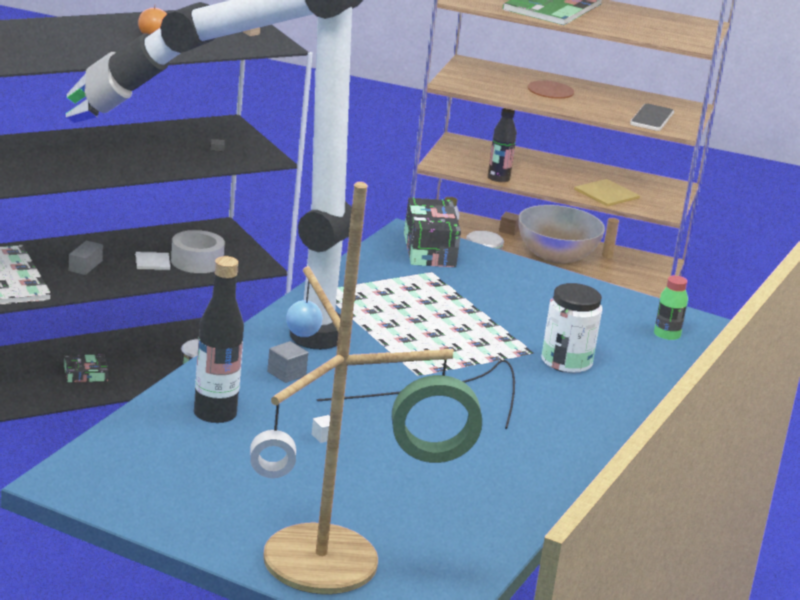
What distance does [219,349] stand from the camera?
2.531m

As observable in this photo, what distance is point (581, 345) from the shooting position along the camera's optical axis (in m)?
2.802

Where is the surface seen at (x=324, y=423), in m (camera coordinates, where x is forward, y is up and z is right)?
(2.563, -0.168, -0.103)

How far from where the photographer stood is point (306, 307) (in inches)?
87.59

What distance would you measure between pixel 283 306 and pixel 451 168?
1346 mm

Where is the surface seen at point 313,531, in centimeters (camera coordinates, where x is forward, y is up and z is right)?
(234.1, -28.7, -10.7)

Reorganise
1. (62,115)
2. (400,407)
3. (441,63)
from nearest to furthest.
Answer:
(400,407) < (62,115) < (441,63)

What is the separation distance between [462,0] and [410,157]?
128.3 cm

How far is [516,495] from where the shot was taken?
249.7 centimetres

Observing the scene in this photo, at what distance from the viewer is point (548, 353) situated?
2826mm

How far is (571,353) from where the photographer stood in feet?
9.205

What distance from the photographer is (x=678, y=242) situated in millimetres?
4071

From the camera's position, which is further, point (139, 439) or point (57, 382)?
point (57, 382)

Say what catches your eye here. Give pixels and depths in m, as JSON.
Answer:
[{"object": "bottle", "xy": [220, 349], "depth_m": 2.531}, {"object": "jar", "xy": [572, 328], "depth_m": 2.788}]

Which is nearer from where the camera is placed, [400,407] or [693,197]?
[400,407]

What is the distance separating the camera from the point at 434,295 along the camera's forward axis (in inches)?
118.80

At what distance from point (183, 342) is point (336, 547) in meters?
1.892

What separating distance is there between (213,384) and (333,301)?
31.0 cm
